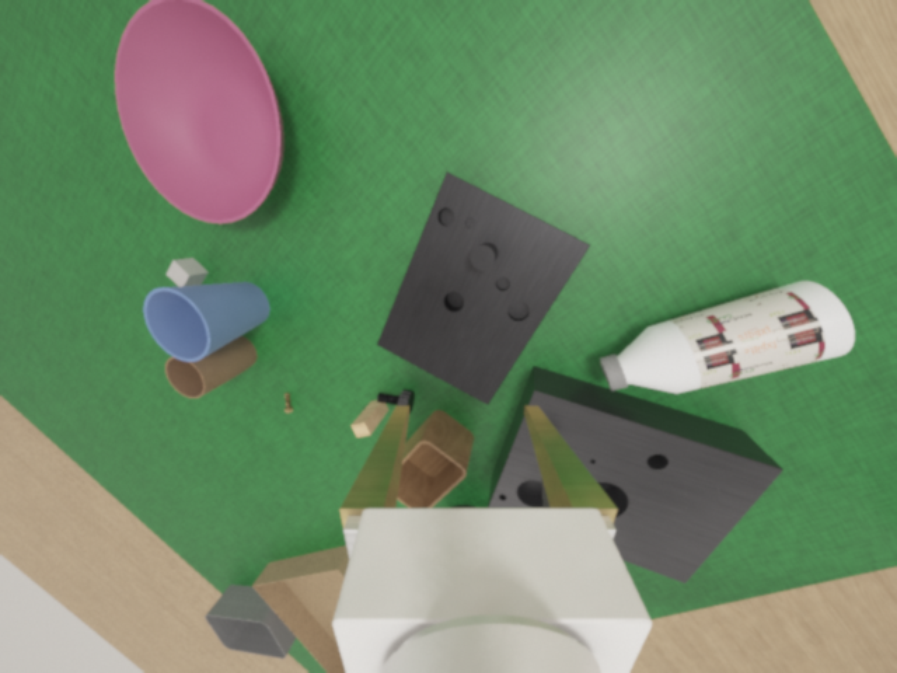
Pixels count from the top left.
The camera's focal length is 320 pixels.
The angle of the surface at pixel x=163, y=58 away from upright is 41°.
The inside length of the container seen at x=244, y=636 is 15cm.
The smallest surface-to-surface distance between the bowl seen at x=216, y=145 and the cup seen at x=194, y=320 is 6cm.
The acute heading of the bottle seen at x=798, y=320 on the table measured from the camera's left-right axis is 25°.
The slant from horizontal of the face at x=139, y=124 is 59°.
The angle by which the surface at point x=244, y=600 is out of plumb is 0°.
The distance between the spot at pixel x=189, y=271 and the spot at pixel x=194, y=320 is 6cm.
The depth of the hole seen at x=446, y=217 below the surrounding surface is 1cm.
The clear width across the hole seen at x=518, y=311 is 2cm.
